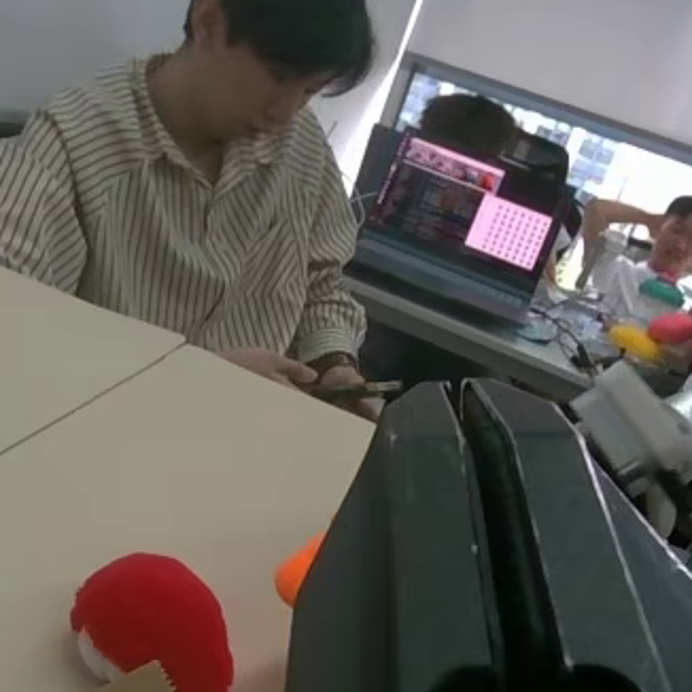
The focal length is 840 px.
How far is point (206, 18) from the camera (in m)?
0.903
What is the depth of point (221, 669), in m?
0.340
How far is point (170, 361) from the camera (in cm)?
70.9
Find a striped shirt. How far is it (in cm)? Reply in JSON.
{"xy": [90, 204], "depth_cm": 93.9}
